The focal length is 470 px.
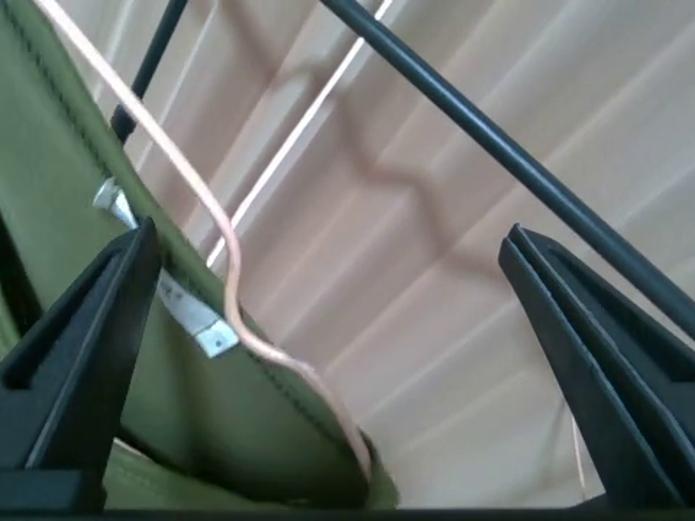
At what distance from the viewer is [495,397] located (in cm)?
75.1

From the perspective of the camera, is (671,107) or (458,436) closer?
(671,107)

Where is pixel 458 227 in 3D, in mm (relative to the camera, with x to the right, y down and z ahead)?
(150, -45, 665)

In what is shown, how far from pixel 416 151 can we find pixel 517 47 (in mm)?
168

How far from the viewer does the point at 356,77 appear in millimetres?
638

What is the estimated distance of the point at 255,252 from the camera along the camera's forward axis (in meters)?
0.82

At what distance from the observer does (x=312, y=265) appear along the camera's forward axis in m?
0.79

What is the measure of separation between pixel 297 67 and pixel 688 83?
45.4cm

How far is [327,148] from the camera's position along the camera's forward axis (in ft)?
2.27

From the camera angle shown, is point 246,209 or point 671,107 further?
point 246,209

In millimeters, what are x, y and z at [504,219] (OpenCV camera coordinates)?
(204, -54, 640)

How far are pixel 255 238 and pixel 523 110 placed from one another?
45.7cm

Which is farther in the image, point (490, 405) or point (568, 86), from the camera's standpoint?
point (490, 405)

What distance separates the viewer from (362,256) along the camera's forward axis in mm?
747

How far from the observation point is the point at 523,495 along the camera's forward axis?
32.32 inches

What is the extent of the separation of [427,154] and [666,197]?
0.893 ft

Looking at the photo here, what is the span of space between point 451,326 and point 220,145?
17.83 inches

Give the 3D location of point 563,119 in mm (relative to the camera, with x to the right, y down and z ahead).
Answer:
(247, -162, 565)

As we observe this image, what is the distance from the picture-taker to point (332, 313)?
0.81 metres

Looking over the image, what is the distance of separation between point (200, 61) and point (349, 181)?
11.59 inches

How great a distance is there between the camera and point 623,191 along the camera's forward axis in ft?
1.90
